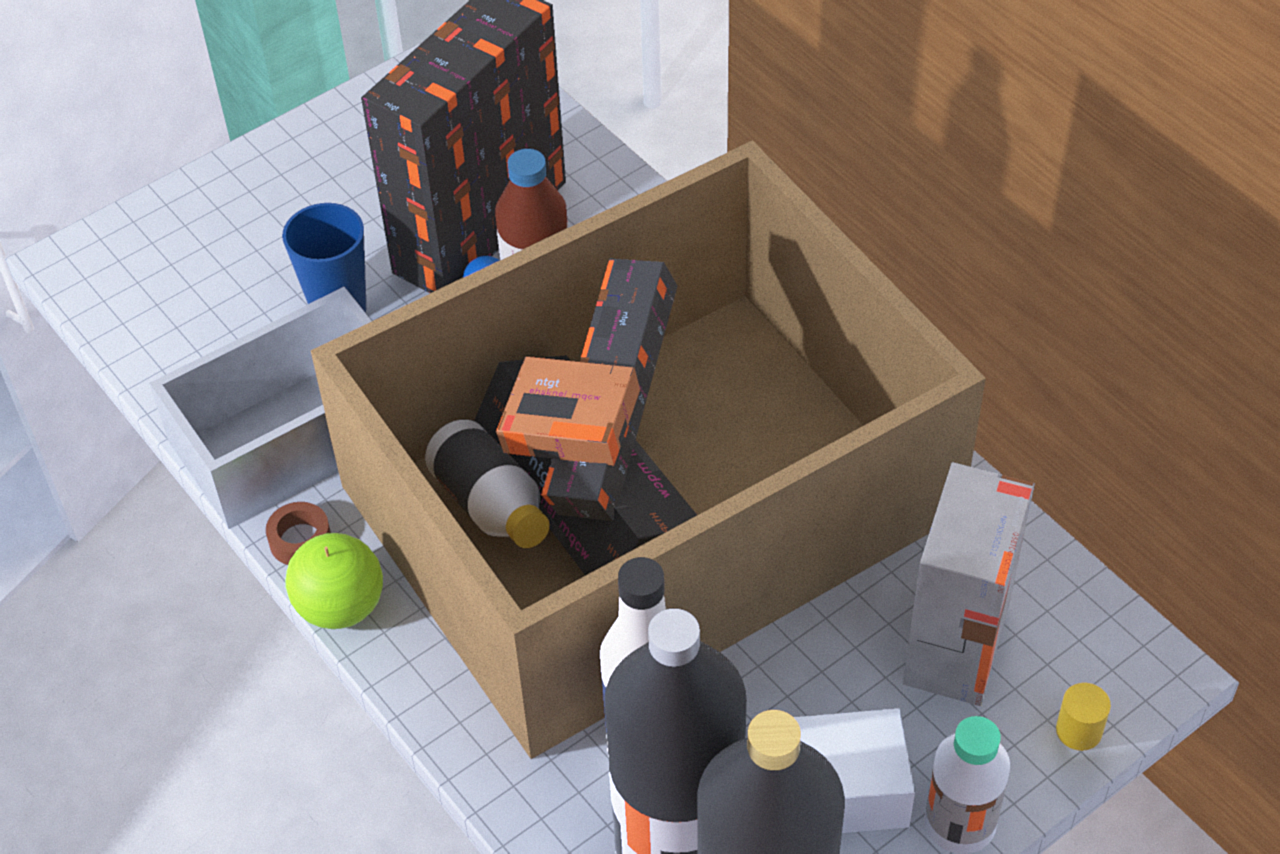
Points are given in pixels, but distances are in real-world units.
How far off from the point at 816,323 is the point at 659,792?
0.528 metres

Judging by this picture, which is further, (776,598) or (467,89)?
(467,89)

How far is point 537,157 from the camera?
1652mm

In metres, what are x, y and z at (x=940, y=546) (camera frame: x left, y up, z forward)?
(-0.208, -0.083, 1.427)

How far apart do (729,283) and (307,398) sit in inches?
14.55

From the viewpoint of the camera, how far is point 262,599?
2.616 meters

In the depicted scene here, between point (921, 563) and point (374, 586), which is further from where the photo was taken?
point (374, 586)

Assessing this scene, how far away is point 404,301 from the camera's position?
1797 millimetres

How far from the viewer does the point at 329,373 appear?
152.6 centimetres

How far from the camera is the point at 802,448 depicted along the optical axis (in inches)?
66.24

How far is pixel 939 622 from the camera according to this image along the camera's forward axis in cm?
146.6

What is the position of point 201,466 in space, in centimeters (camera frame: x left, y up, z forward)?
(34.3, -3.1, 161.7)

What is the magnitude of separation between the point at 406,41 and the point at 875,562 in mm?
1886

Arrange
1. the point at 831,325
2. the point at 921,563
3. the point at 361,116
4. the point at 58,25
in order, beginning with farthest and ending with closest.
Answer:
the point at 58,25
the point at 361,116
the point at 831,325
the point at 921,563

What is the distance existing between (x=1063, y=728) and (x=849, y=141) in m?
0.913

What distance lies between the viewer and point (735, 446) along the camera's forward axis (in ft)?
5.530

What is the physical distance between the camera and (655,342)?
158.4 centimetres
